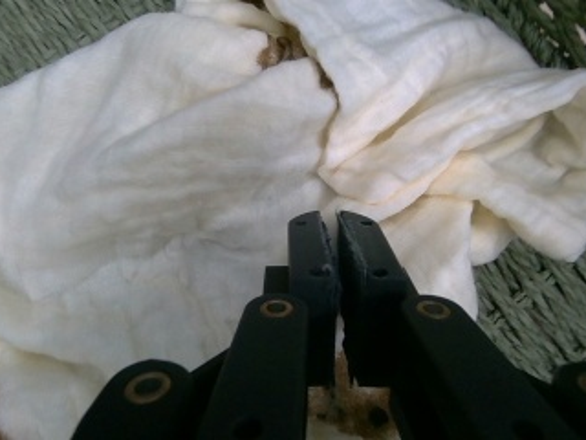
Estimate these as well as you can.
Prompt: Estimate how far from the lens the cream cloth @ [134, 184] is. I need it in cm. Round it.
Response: About 9cm.

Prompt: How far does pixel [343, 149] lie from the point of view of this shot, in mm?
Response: About 99mm.

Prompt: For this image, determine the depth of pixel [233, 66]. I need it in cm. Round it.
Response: About 9cm.

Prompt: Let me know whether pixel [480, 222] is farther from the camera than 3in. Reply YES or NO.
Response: YES.

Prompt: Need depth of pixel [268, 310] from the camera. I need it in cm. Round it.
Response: About 7cm.

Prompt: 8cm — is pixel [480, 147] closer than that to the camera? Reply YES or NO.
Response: NO.

